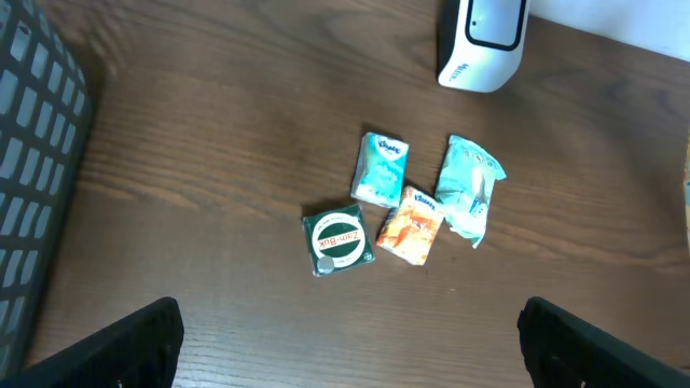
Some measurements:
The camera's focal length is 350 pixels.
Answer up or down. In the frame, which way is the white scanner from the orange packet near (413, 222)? up
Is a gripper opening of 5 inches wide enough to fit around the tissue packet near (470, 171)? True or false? True
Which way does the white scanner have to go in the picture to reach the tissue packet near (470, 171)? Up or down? down
